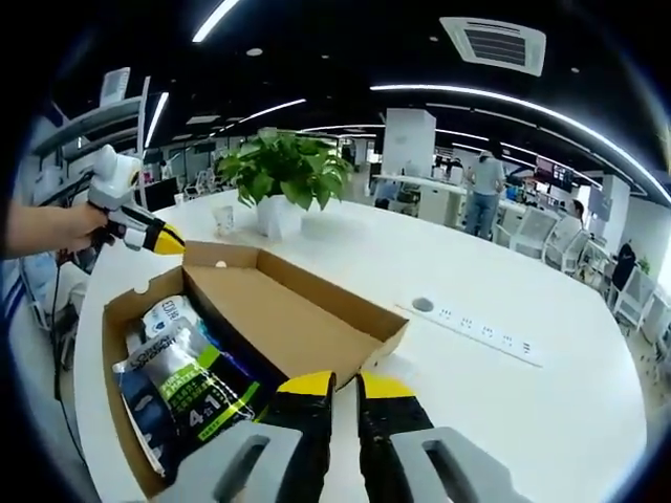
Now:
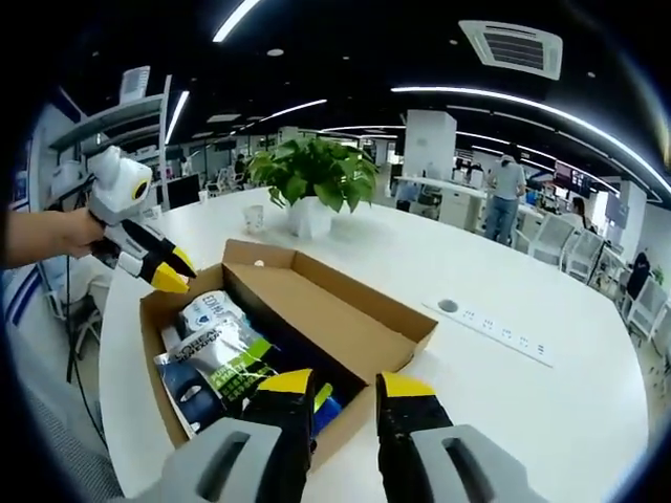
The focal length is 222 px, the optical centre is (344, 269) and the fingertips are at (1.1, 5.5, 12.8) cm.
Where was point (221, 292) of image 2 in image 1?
[181, 297]
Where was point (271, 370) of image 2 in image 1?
[217, 380]
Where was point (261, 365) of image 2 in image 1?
[209, 374]
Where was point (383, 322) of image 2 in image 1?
[350, 323]
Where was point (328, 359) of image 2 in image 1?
[268, 366]
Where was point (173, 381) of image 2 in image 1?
[129, 391]
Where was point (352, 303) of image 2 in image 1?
[320, 304]
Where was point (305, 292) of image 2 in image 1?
[269, 294]
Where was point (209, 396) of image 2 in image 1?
[159, 407]
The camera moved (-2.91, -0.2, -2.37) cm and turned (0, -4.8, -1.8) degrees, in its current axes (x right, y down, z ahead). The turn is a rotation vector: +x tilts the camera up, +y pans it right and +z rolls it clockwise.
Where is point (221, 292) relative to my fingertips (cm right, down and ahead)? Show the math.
Match in image 1: (181, 297)
Lens distortion: too large to triangulate
Depth by eye ≈ 29.6 cm
Right of the camera ≈ -18.5 cm
Down from the camera ≈ 3.5 cm
From the fingertips = (right, down, depth) − fingertips = (-18.5, 3.5, 29.6) − (1.1, 5.5, 12.8) = (-19.6, -2.0, 16.8) cm
Between the fingers? no
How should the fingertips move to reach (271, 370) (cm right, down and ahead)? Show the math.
Match in image 1: (217, 380)
Lens distortion: too large to triangulate
Depth by eye ≈ 18.1 cm
Right of the camera ≈ -6.8 cm
Down from the camera ≈ 9.3 cm
From the fingertips = (right, down, depth) − fingertips = (-6.8, 9.3, 18.1) − (1.1, 5.5, 12.8) = (-7.9, 3.8, 5.3) cm
Between the fingers? no
